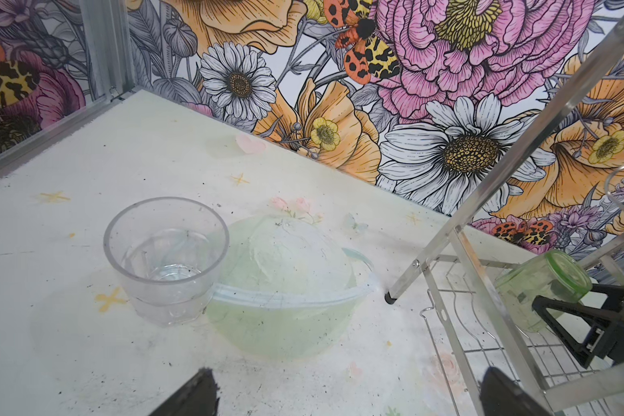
### which way from the gripper is the upturned pale green bowl at (x=283, y=299) in the image, left or right?
left

### If the gripper were moved to the right, would it end up farther from the green tumbler?
no

